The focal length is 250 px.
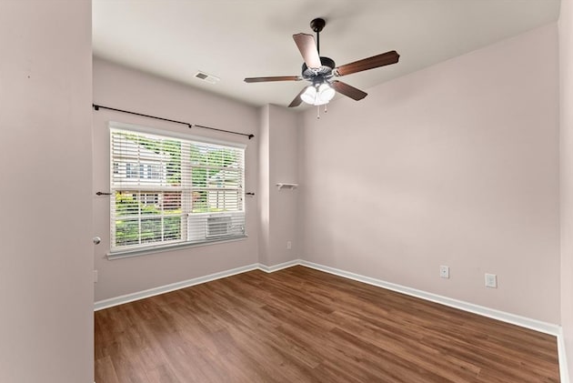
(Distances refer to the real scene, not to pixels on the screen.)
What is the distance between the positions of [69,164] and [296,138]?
11.8 feet

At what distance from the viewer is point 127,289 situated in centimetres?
287

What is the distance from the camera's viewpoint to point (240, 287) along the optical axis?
10.8 feet

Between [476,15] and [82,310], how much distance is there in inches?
133

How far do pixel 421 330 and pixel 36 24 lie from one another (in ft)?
10.4

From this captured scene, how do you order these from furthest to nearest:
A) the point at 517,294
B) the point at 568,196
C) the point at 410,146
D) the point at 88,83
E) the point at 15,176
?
the point at 410,146 → the point at 517,294 → the point at 568,196 → the point at 88,83 → the point at 15,176

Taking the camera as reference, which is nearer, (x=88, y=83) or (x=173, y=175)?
(x=88, y=83)

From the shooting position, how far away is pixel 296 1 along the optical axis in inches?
75.1

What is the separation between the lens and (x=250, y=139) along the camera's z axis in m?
4.11

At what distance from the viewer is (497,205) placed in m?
2.45

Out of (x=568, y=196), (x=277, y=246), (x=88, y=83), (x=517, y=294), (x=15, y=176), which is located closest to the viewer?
(x=15, y=176)

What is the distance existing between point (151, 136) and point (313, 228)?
2719 millimetres

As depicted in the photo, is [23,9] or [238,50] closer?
[23,9]

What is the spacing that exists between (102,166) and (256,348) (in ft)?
8.10

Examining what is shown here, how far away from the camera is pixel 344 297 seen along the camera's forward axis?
9.66ft

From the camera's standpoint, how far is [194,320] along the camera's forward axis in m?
2.42

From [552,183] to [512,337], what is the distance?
137 centimetres

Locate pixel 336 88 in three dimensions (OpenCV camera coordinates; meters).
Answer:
(0.49, -1.02, 2.46)

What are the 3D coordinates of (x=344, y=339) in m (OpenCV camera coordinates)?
(0.49, 1.25, 2.09)

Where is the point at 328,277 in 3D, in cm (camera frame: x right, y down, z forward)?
(63, 127, 370)

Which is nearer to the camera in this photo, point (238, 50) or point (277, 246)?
point (238, 50)

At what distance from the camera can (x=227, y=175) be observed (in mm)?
3855

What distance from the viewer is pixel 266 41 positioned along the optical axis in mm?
2373
